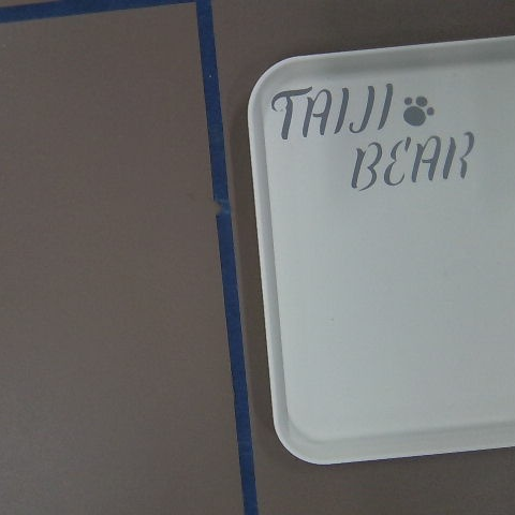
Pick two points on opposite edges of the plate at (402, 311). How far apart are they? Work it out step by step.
Actual size ~ 26.9 cm
Edge pixels: (386, 49), (421, 455)
Size in pixels = sqrt((421 - 386)**2 + (455 - 49)**2) = 408 px
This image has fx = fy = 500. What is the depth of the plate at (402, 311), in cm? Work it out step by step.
Distance = focal length * actual size / size in pixels = 500 * 26.9 / 408 = 33.0 cm
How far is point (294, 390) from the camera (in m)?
0.341
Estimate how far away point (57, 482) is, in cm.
35.3
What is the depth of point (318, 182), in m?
0.327
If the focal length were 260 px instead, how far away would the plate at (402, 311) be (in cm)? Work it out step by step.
Distance = focal length * actual size / size in pixels = 260 * 26.9 / 408 = 17.1 cm
